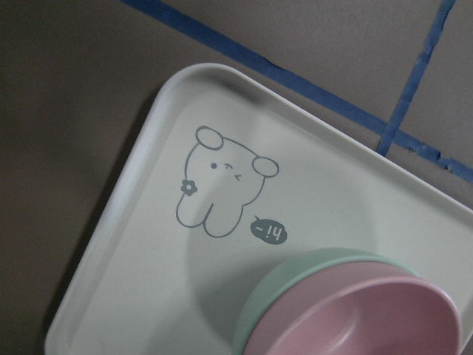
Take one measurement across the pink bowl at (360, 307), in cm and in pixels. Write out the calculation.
True size ≈ 10.3 cm
Edge pixels: (269, 308), (455, 308)
Size in the image = 455 - 269 = 186 px
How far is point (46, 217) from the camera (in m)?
0.203
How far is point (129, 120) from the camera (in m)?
0.202
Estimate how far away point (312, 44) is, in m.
0.218
